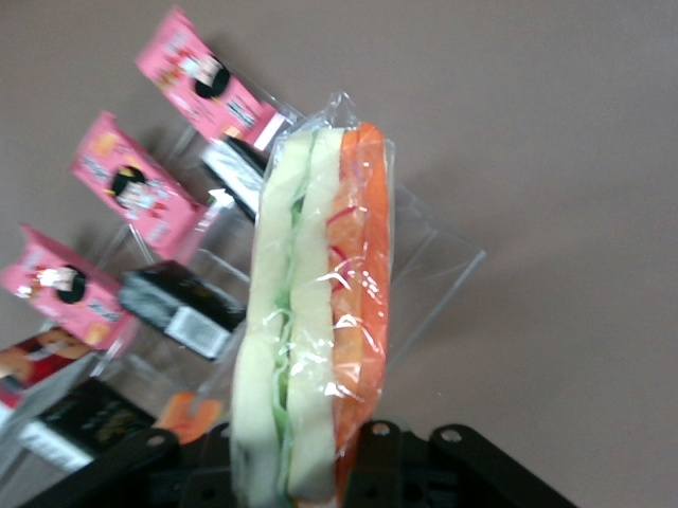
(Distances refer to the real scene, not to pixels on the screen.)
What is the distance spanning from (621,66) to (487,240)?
0.183 m

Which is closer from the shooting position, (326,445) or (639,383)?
(326,445)

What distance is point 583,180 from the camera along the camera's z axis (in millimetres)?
356

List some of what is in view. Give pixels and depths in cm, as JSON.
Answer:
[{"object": "wedge", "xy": [313, 319], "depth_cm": 10.6}]

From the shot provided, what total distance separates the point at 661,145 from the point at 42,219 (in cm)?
57.2

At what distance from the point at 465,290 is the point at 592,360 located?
13.5 centimetres

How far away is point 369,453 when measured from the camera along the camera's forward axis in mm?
97

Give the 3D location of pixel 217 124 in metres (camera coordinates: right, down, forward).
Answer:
(-0.095, -0.099, 0.308)

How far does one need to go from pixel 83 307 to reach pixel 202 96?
197 millimetres

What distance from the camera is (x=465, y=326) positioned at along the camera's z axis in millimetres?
378

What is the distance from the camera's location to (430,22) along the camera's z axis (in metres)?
0.349

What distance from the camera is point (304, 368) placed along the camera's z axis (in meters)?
0.101

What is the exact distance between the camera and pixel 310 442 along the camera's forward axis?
0.095 metres

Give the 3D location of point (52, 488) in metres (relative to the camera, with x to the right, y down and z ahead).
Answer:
(-0.061, 0.049, 0.085)

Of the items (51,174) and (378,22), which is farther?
(51,174)

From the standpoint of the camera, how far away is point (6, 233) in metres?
0.399

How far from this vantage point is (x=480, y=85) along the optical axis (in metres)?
0.352

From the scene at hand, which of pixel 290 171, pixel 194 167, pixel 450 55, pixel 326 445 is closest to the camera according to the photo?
pixel 326 445
